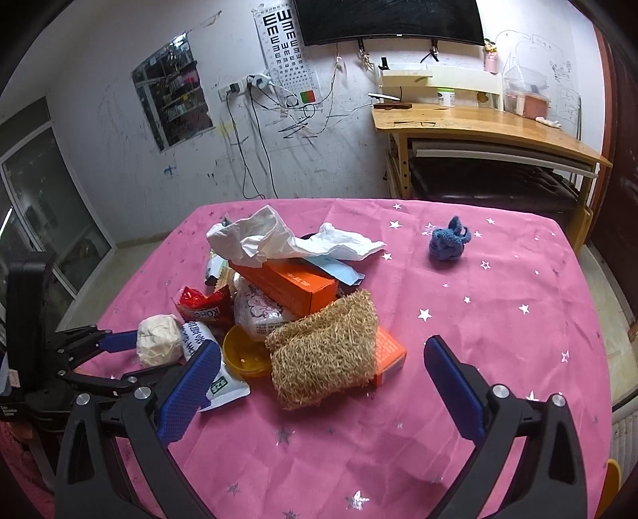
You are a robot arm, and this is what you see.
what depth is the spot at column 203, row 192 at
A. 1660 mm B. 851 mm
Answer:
A
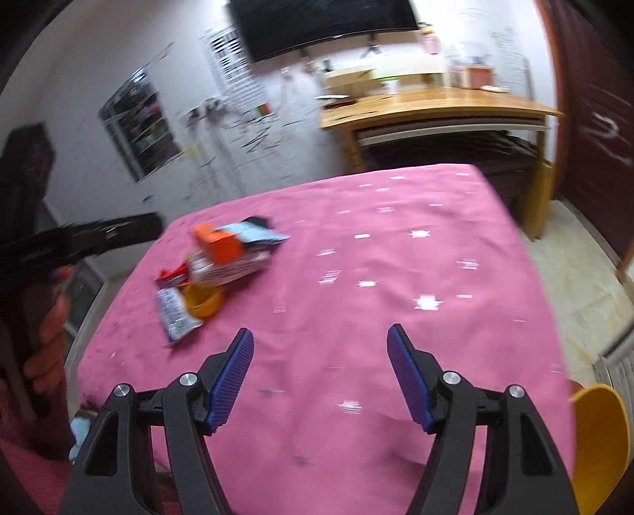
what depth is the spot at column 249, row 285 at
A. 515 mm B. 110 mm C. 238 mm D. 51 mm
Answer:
C
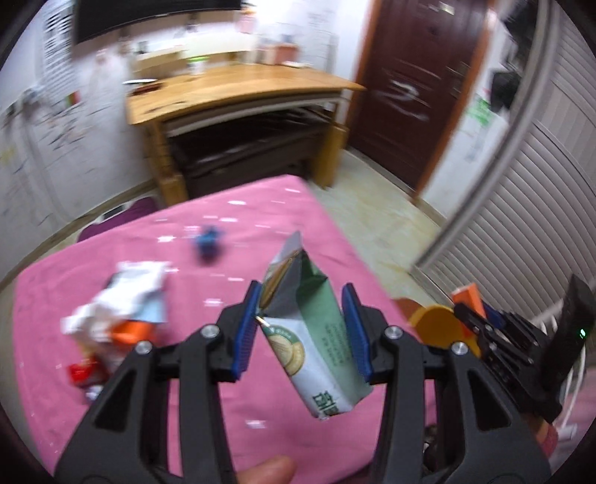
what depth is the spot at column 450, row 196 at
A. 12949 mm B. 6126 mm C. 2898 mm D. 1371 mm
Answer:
D
